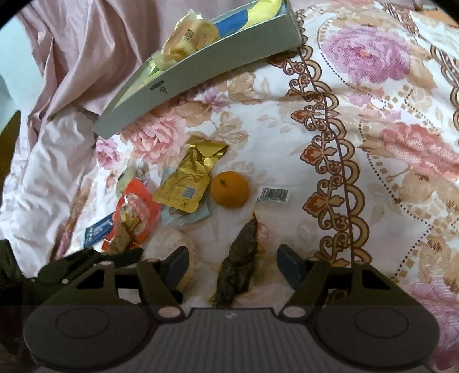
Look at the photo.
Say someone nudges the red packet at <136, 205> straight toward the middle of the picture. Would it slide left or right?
right
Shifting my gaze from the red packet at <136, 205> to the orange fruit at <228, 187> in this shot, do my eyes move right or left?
right
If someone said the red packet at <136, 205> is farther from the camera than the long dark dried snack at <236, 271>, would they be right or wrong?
right
